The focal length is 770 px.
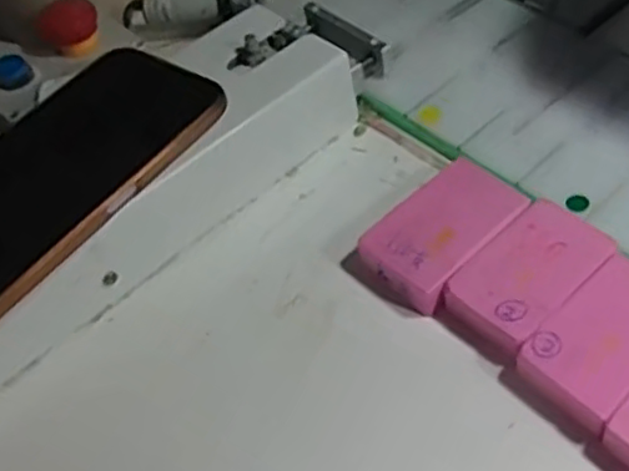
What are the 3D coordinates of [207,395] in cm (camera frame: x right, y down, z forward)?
(-4.3, 6.6, 32.8)

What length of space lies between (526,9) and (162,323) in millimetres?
279

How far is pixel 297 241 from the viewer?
371 millimetres

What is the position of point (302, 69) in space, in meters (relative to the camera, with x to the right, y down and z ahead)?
(-0.005, -0.081, 0.381)

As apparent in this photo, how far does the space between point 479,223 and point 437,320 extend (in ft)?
0.154

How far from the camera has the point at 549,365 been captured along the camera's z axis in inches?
11.26

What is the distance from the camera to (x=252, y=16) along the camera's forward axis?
41.2 cm

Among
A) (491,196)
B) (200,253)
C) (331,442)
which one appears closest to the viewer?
(331,442)

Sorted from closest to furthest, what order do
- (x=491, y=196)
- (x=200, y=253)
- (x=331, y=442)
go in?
(x=331, y=442) < (x=491, y=196) < (x=200, y=253)

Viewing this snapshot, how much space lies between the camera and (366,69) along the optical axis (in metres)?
0.415

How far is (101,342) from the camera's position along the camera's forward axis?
35.7cm

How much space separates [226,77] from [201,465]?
18.2cm

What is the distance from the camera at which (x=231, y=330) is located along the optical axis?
34.5cm

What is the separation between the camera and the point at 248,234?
380mm

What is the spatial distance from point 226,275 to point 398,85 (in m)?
0.141

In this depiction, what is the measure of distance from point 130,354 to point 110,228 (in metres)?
0.055

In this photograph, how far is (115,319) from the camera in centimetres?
36.3

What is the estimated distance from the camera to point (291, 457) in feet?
0.996

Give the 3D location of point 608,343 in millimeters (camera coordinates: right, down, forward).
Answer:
(114, 42, 287)

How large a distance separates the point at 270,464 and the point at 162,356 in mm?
72

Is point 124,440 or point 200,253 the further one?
point 200,253

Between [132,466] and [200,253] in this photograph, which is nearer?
[132,466]

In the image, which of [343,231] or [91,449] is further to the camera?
[343,231]
